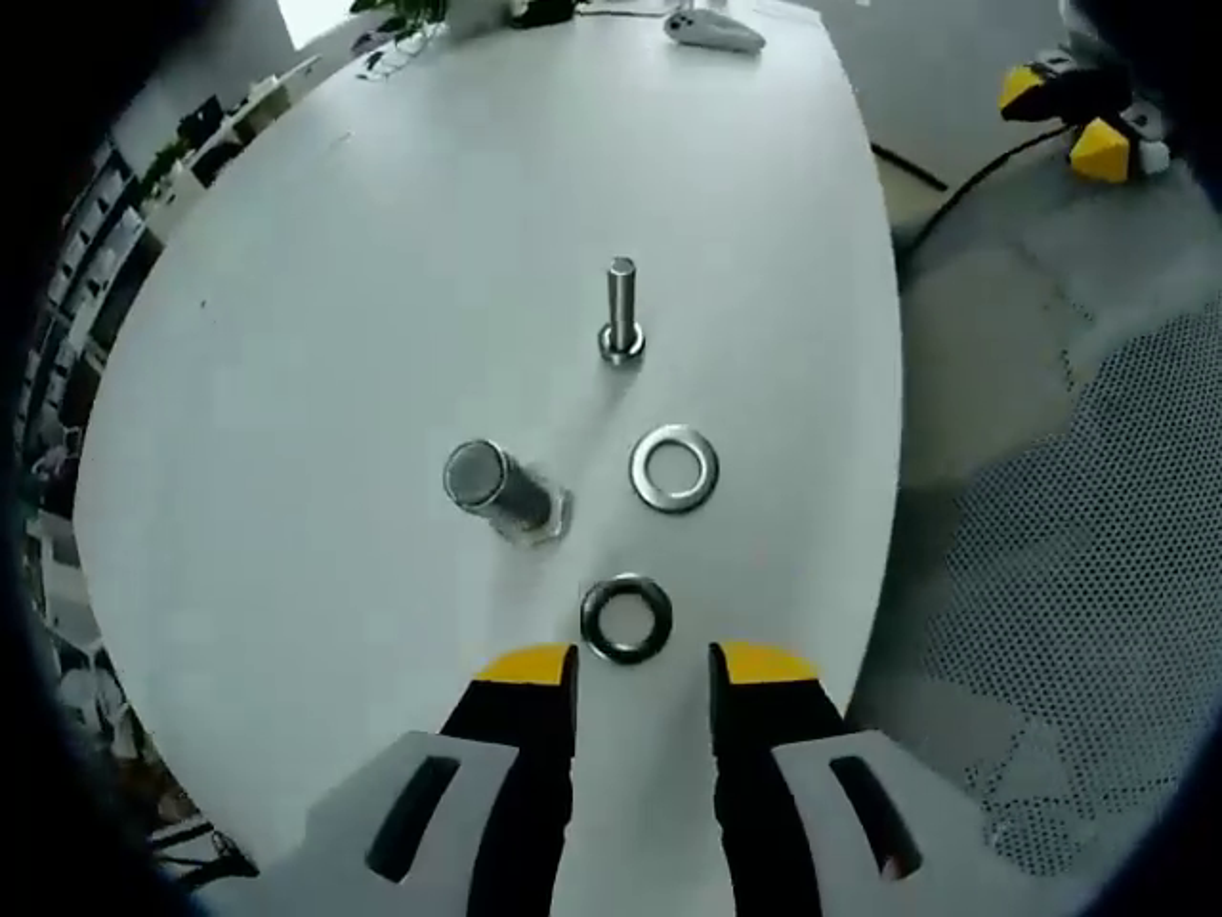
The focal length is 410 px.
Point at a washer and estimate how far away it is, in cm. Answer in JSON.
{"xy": [676, 434], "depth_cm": 17.2}
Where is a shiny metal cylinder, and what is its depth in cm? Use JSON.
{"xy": [485, 482], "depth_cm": 9.7}
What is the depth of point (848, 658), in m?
0.150
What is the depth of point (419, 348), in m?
0.182
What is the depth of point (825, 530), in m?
0.165
